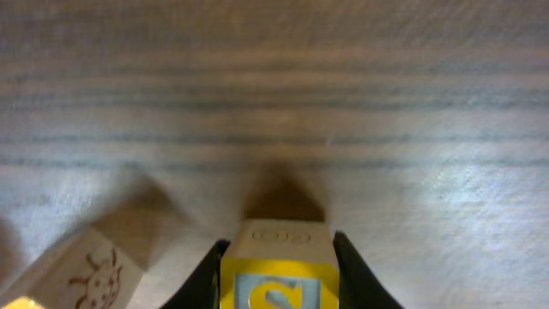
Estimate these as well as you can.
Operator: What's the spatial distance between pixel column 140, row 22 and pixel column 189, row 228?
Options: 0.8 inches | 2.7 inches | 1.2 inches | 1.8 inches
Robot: 2.7 inches
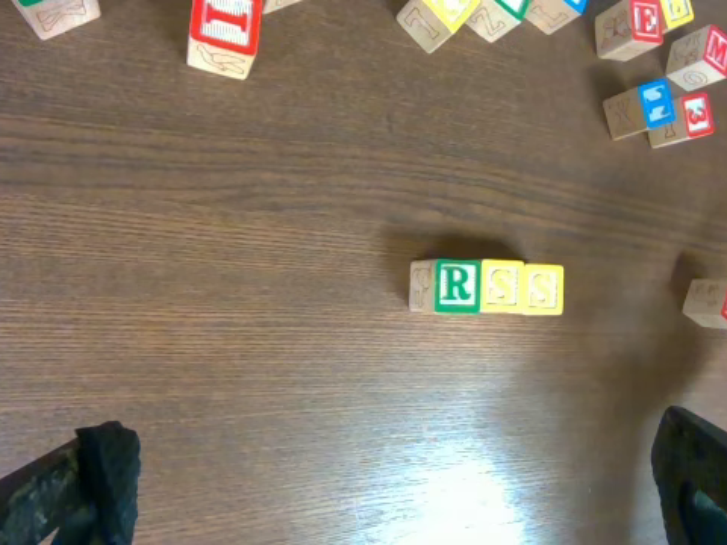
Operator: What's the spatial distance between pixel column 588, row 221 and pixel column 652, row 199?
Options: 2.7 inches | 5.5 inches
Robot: 2.7 inches
